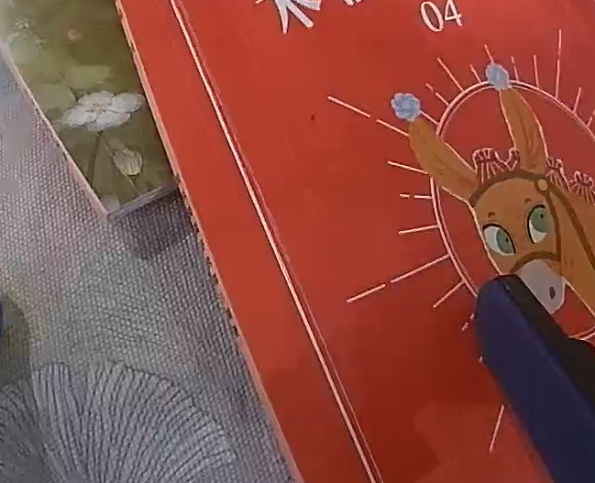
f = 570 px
Q: distance between point (301, 399) and point (202, 38)? Measure in millimetres. No need to be exact.
Roughly 79 millimeters in a straight line.
Kindly provide the distance between point (378, 376) and point (327, 308). Measure in millimetres. No need to be exact.
I get 16 millimeters.
Which sits further from the lens, point (301, 399) or point (555, 267)?
The more distant is point (555, 267).
